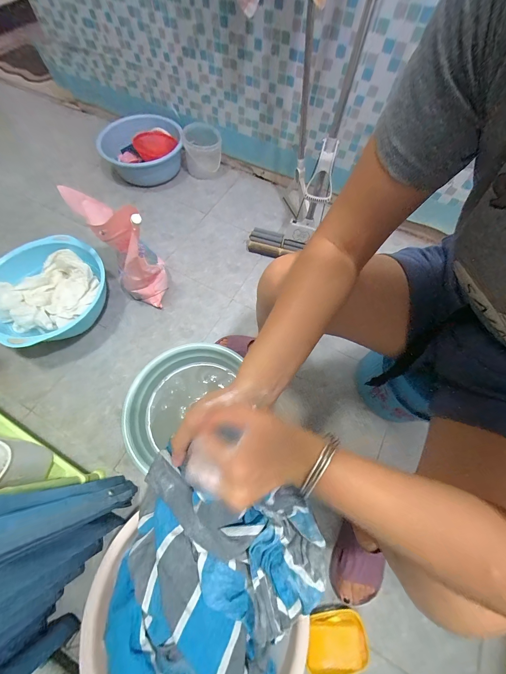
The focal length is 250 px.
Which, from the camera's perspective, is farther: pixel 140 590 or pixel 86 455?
pixel 86 455

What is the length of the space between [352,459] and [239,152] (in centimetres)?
126.2

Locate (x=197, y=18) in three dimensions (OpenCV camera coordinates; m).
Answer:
(-0.173, -0.998, 0.794)

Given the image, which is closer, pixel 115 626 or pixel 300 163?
pixel 115 626

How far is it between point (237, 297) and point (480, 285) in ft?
2.315

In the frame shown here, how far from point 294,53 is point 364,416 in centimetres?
110.0

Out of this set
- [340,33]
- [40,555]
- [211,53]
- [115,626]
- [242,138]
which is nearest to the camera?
[40,555]

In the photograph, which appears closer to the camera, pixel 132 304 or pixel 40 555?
pixel 40 555

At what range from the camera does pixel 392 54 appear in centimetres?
66.3

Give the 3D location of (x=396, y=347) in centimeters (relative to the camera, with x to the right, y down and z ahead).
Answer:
(26.1, 1.9, 46.3)

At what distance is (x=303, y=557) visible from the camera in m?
0.389

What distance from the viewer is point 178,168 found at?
1104mm

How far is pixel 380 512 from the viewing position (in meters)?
0.210

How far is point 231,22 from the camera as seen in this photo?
75.9 centimetres

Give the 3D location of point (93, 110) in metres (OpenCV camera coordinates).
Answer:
(-0.918, -1.302, 1.457)

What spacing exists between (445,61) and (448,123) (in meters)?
0.034

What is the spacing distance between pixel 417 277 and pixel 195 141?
1122 millimetres

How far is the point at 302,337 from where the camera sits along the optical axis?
11.20 inches

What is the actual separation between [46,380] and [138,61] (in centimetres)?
128.5

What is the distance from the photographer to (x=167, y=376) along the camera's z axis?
69.6cm

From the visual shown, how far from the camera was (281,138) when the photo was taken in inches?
38.33

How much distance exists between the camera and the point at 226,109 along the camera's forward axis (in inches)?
38.78

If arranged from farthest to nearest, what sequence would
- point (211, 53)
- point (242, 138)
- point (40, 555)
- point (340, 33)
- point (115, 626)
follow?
1. point (242, 138)
2. point (211, 53)
3. point (340, 33)
4. point (115, 626)
5. point (40, 555)
